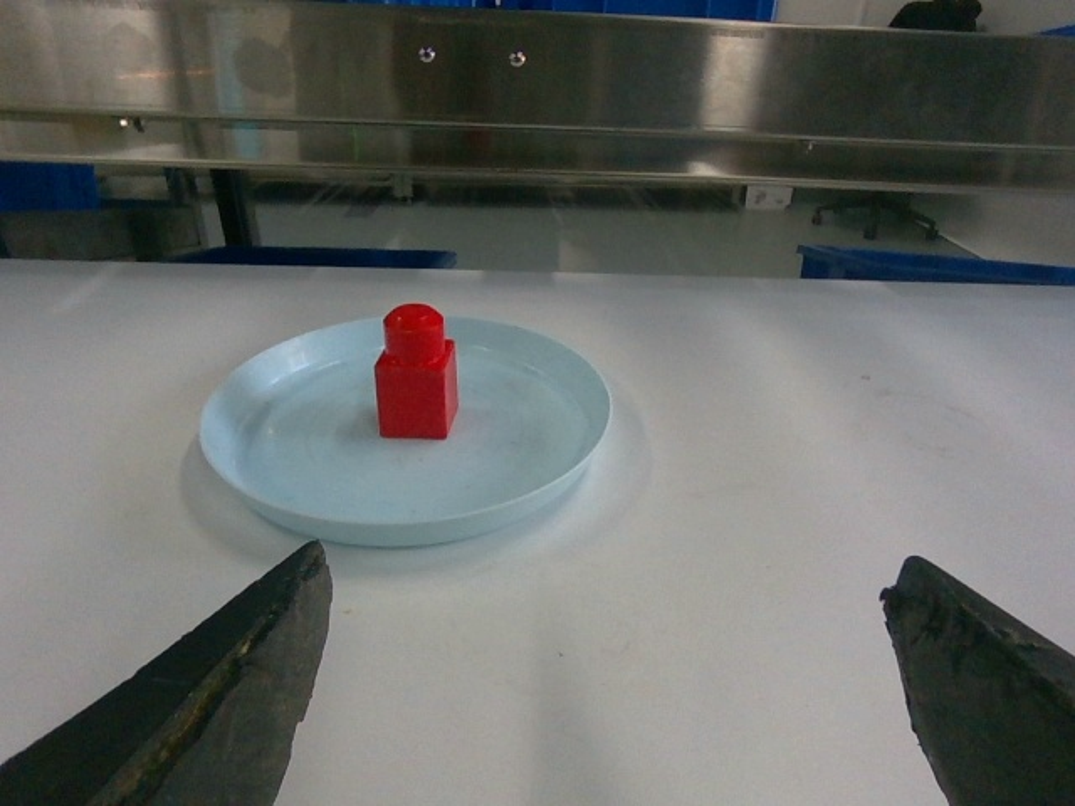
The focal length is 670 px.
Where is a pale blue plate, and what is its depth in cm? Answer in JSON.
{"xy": [304, 469], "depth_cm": 30.0}
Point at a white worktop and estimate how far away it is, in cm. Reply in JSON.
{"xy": [756, 554], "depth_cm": 28.1}
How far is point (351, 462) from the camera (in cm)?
30.6
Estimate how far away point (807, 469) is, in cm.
33.3
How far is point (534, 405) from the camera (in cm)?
35.0
